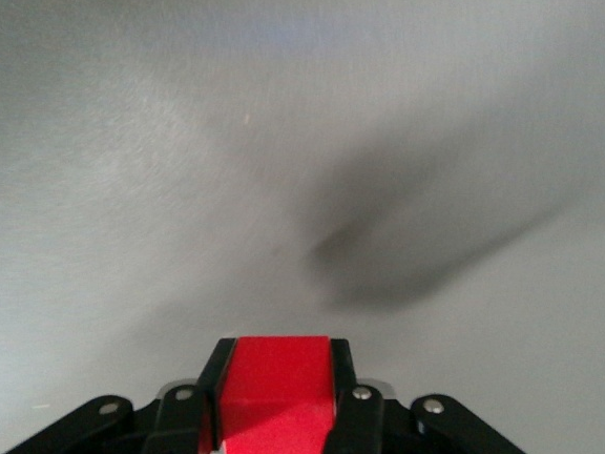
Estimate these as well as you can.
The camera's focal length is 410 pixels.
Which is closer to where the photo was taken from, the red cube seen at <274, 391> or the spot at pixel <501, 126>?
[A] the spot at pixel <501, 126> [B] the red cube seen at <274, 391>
B
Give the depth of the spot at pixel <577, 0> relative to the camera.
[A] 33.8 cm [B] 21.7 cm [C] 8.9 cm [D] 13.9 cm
D
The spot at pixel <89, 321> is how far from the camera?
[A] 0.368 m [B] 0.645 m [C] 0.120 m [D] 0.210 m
D
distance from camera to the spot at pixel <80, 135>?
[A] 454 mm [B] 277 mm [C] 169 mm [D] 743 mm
C
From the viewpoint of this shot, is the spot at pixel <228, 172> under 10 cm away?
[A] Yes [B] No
B
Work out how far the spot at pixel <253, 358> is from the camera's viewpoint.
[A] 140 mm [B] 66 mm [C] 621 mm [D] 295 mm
A
